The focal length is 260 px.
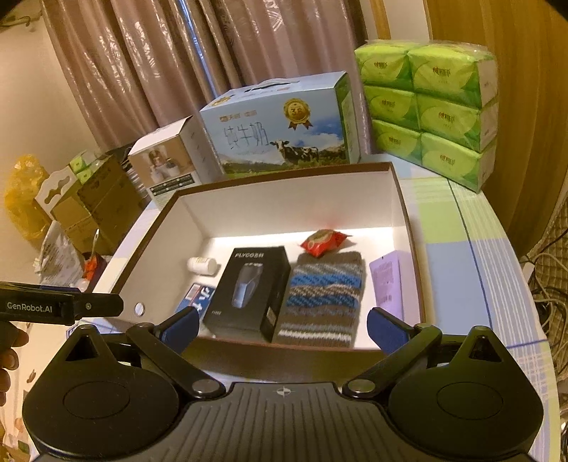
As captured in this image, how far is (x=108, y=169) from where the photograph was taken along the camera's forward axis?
1089mm

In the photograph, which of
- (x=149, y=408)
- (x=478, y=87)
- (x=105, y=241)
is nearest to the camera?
(x=149, y=408)

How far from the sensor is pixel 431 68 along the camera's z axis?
299 millimetres

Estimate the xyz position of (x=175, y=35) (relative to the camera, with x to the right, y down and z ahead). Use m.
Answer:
(-0.555, -1.086, 0.968)

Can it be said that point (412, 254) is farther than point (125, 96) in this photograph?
No

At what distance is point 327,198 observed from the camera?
1.223 ft

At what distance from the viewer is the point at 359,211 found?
0.38 metres

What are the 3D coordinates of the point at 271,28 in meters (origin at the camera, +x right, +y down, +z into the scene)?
(-0.055, -1.018, 0.943)

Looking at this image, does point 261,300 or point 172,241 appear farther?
point 172,241

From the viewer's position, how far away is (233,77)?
3.724 ft

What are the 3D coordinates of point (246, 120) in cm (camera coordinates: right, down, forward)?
(-6.5, -22.7, 44.3)

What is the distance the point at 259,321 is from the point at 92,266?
40.35 inches

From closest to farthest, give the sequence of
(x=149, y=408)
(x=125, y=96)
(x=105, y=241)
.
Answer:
(x=149, y=408)
(x=105, y=241)
(x=125, y=96)

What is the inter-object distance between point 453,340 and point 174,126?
579 millimetres

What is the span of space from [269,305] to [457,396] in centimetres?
27.1

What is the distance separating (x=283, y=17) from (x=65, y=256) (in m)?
1.46

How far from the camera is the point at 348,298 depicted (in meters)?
0.30

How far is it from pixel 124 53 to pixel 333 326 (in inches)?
65.83

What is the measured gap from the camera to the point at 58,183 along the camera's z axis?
41.81 inches

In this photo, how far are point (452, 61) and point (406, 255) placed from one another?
0.995 ft

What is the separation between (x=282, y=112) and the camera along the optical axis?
407 millimetres

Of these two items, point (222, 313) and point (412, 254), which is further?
point (222, 313)

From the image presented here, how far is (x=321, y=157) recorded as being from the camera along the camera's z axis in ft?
1.47
